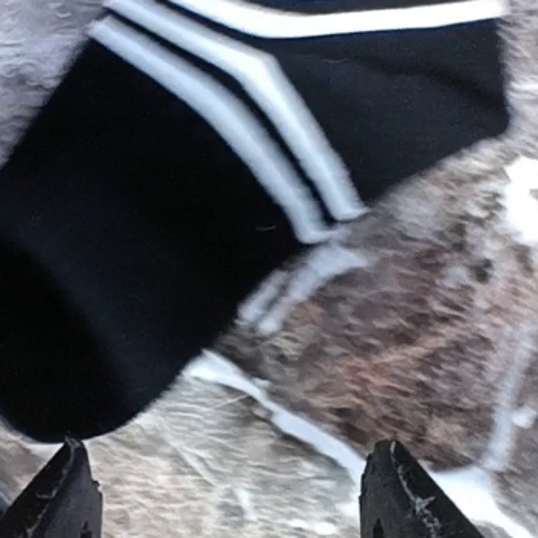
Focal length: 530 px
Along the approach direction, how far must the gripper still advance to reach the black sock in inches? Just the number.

2.1

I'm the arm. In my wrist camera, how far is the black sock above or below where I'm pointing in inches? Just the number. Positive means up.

+1.9

